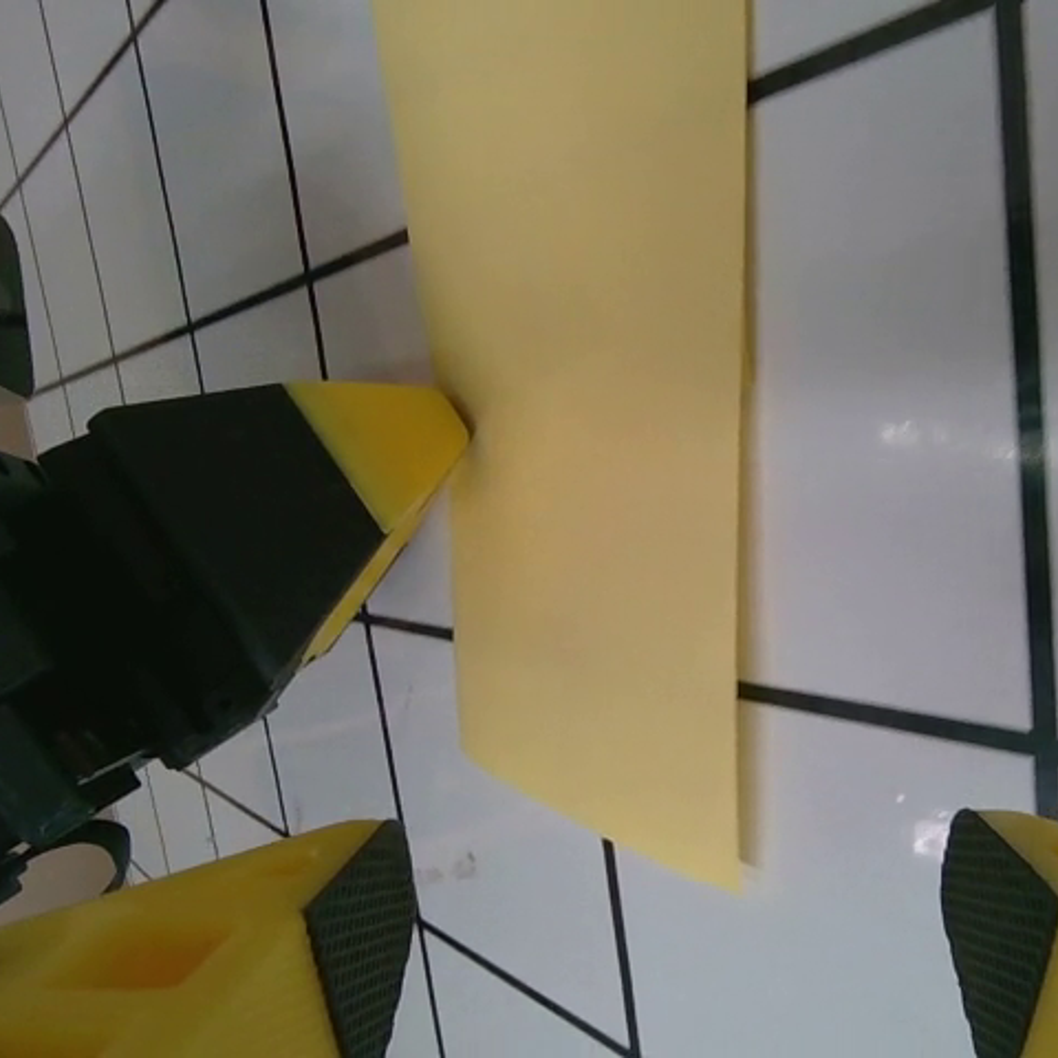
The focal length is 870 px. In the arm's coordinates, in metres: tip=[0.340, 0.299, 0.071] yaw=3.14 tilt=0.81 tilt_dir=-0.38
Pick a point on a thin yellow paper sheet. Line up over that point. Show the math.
Thin yellow paper sheet: at (574, 131)
Where the gripper would land: (940, 706)
Error right in the picture ≈ -0.075 m
Error up in the picture ≈ 0.097 m
Picture right, in the arm's axes = (cos(yaw), sin(yaw)) = (cos(3.14), sin(3.14)) = (-1.000, 0.002)
Picture up, in the arm's axes = (-sin(yaw), cos(yaw)) = (-0.002, -1.000)
Move = error right × picture right + error up × picture up = -0.075 × (-1.000, 0.002) + 0.097 × (-0.002, -1.000) = (0.075, -0.097) m
New position = tip + move = (0.340, 0.299) + (0.075, -0.097) = (0.415, 0.202) m
Distance to move = √(0.075² + (-0.097)²) = 0.123 m
Lined up already (within 0.02 m)? 0.123 ≥ 0.02, so no
